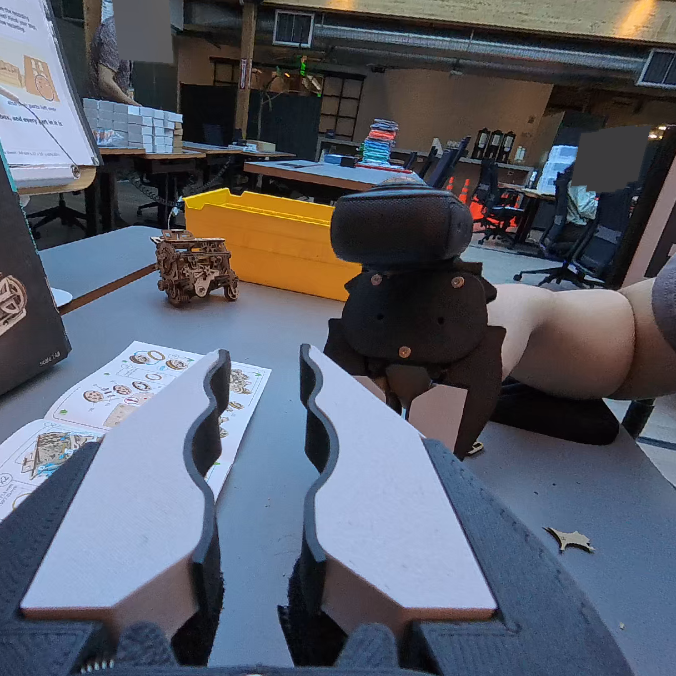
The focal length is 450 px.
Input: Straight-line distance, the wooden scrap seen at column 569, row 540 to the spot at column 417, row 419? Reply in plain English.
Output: Just about 0.150 m.
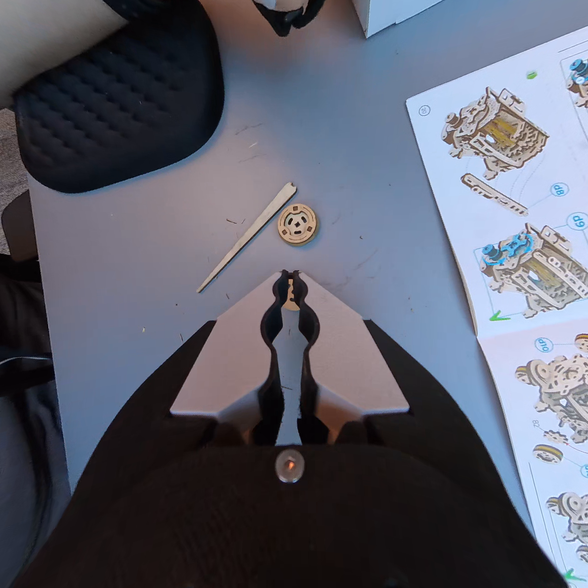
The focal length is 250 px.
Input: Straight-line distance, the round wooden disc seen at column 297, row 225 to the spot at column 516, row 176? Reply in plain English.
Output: Just about 0.130 m.
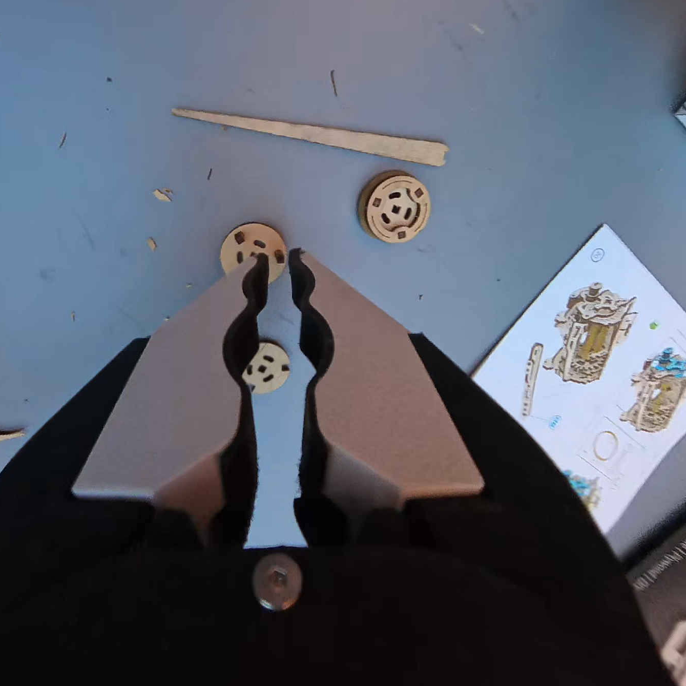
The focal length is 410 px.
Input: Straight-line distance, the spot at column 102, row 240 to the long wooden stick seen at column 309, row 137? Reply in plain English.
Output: Just about 0.085 m.
